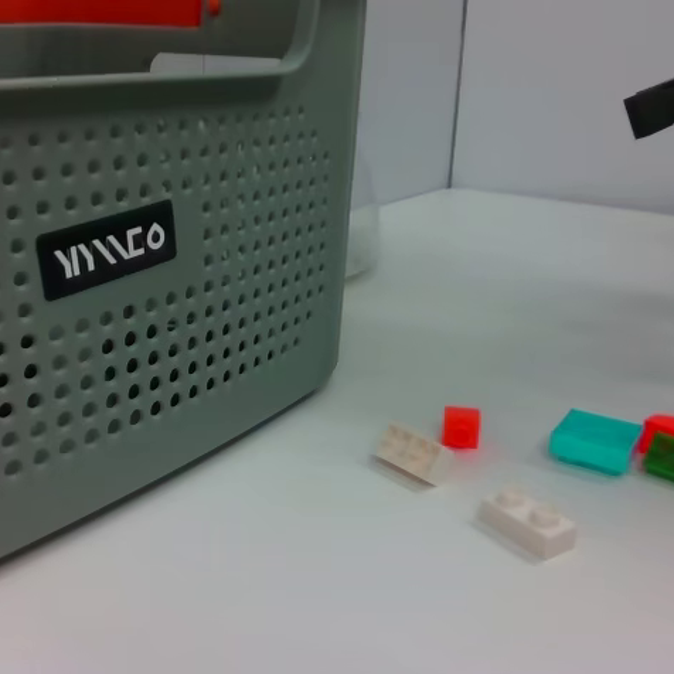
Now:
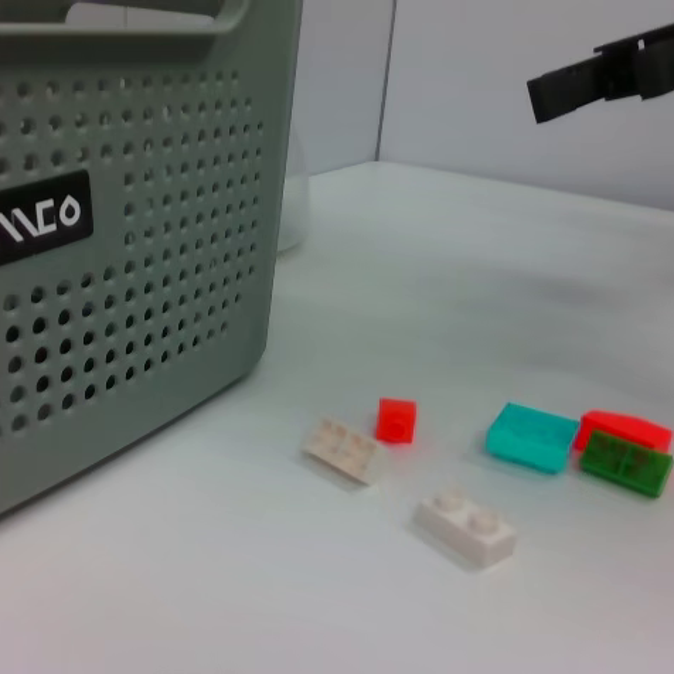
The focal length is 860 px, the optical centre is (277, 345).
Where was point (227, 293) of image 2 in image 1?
[298, 310]
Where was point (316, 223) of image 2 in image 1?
[387, 247]
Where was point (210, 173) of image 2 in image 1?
[280, 200]
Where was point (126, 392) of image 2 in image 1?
[208, 400]
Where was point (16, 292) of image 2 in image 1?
[110, 309]
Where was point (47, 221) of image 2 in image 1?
[136, 246]
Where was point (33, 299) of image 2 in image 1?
[125, 315]
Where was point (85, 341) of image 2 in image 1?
[170, 354]
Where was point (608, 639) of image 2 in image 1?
[665, 623]
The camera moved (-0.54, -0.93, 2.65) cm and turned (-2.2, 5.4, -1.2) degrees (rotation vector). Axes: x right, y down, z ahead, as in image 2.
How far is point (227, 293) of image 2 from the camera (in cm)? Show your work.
Same point in image 1: (298, 310)
Lens distortion: small
Without the rotation = (298, 310) rotated by (2.2, -5.4, 1.2) degrees = (218, 276)
Disparity in y = 276 - 293 = -17 px
Pixels from centre = 276 - 345 = -69 px
Depth = (focal length * move down - pixels from centre * move ahead) / disparity = (860 * (-0.93) - (-69) * 2.65) / (-17) = (-799.8 - (-182.85)) / (-17) = -616.95 / (-17) = 36.3 cm
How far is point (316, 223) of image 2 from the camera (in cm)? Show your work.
Same point in image 1: (387, 247)
Lens distortion: small
Without the rotation = (387, 247) rotated by (2.2, -5.4, 1.2) degrees = (308, 216)
Disparity in x = 308 - 316 = -8 px, too small to triangulate
Depth by eye ~ 69.2 cm
